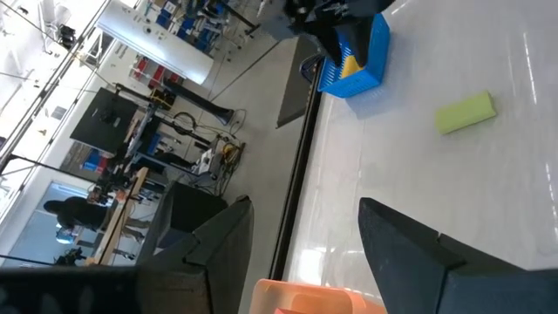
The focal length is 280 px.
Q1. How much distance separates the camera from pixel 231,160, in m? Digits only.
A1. 3.127

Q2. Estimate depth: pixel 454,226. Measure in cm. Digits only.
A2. 29.8

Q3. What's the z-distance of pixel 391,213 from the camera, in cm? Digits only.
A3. 8.9

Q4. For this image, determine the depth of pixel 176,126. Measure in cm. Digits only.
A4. 329.6

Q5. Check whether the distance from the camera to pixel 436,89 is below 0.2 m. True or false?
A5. False

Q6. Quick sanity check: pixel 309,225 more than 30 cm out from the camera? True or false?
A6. True

